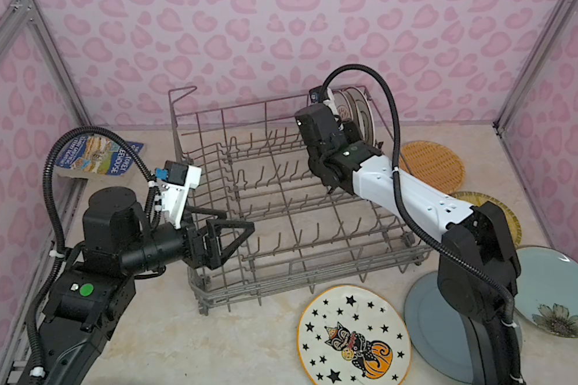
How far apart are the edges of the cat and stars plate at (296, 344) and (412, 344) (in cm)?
22.2
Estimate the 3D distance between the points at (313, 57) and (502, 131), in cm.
61.7
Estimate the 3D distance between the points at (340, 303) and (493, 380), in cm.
32.2
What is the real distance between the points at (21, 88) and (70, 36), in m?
0.170
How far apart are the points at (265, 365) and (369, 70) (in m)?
0.581
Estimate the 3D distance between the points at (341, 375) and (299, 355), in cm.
8.4
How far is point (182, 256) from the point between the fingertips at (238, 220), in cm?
10.6
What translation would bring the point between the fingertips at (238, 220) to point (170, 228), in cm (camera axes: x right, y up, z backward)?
-9.0, -0.2, 7.0
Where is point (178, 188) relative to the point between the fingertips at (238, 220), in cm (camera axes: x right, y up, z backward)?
-7.9, 5.3, 6.4
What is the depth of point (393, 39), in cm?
106.0
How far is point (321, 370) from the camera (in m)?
0.807
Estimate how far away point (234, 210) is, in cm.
99.8
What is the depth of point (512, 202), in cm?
105.8
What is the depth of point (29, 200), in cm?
99.8
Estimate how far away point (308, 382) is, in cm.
79.7
